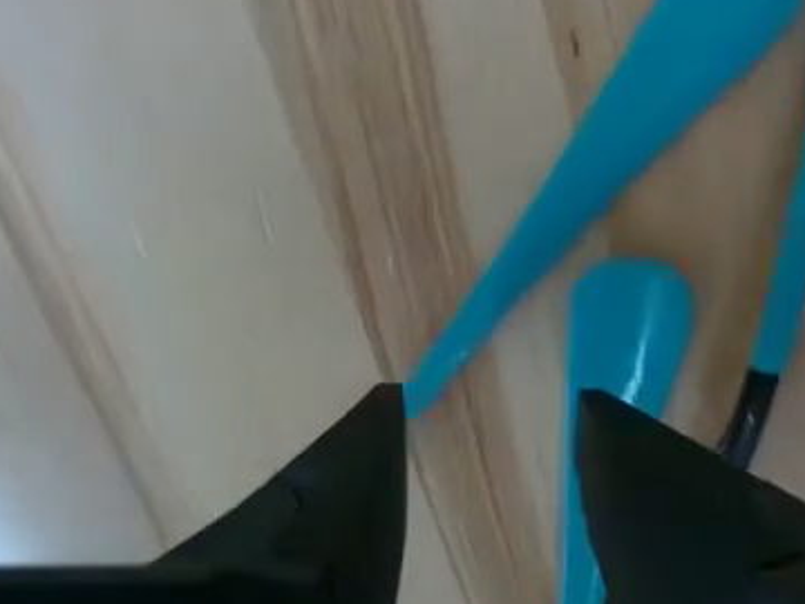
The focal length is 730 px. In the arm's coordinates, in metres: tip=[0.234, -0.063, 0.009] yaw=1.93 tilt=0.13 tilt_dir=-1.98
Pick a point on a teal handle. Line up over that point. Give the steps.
Teal handle: pixel (725, 7)
Spot straight below the gripper: (495, 372)
Offset right in the image ≈ 0.032 m
Offset up in the image ≈ 0.060 m
Image right, in the arm's axes = (cos(yaw), sin(yaw)) = (cos(1.93), sin(1.93)) = (-0.352, 0.936)
Image up, in the arm's axes = (-sin(yaw), cos(yaw)) = (-0.936, -0.352)
Move = offset right × image right + offset up × image up = 0.032 × (-0.352, 0.936) + 0.060 × (-0.936, -0.352) = (-0.067, 0.009) m
Target = tip + move = (0.234, -0.063) + (-0.067, 0.009) = (0.167, -0.054) m
Length of the move = √((-0.067)² + 0.009²) = 0.068 m
Lined up to begin with (within 0.02 m)? 0.068 ≥ 0.02, so no
